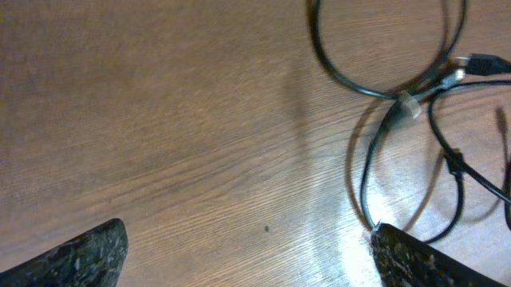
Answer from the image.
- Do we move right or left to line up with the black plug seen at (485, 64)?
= right
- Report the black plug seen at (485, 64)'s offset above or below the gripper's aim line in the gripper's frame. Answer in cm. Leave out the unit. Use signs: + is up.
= 2.6
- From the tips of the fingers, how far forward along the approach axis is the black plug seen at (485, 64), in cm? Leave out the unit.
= 22.3
